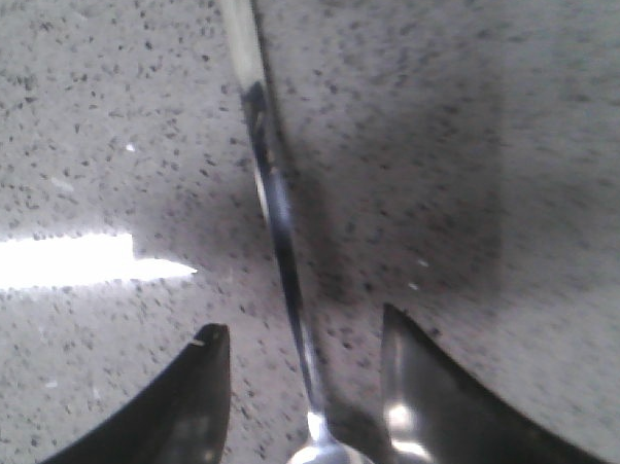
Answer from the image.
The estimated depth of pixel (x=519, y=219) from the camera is 17 centimetres.
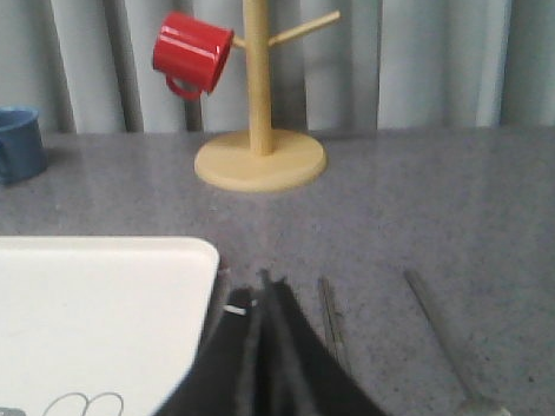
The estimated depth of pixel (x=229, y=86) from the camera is 74 centimetres.
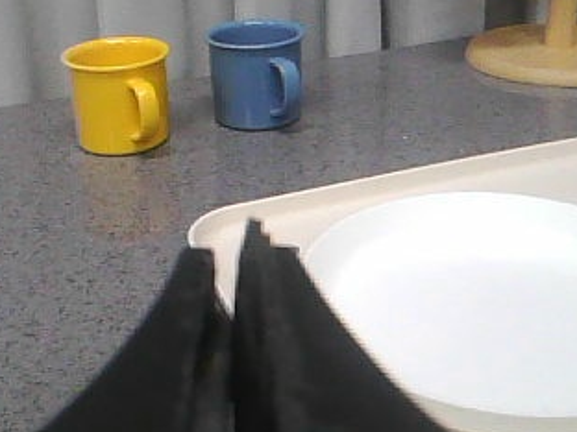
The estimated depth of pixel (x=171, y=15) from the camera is 78 centimetres.
